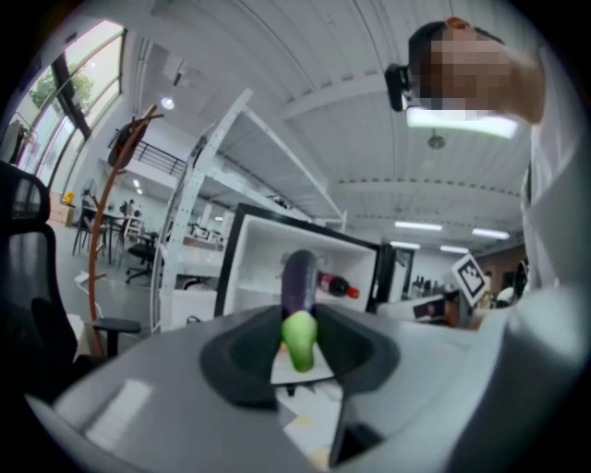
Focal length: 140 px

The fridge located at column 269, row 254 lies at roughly 0.49 m from the camera.
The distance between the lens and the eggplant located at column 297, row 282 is 0.11 m.
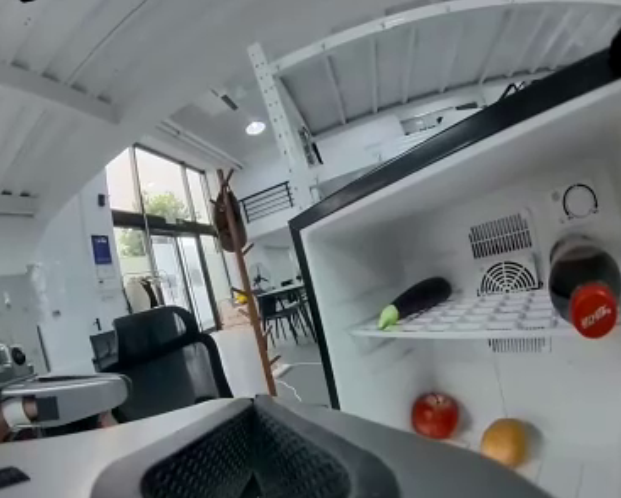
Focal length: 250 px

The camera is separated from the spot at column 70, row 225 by 2.46 m.
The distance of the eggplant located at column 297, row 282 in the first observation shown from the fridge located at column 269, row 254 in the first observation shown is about 0.39 m.
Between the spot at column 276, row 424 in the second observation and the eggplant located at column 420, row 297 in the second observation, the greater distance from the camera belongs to the eggplant located at column 420, row 297 in the second observation.
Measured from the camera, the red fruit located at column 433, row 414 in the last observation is 0.38 m away.
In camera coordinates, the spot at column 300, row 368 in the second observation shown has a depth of 2.36 m.
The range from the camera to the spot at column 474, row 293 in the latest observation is 0.38 m.
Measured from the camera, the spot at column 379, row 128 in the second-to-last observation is 1.34 m away.
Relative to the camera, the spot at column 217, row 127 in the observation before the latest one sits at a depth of 0.48 m.
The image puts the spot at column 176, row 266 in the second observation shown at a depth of 4.65 m.
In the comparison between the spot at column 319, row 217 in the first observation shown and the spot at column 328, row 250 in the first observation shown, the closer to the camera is the spot at column 328, row 250 in the first observation shown.
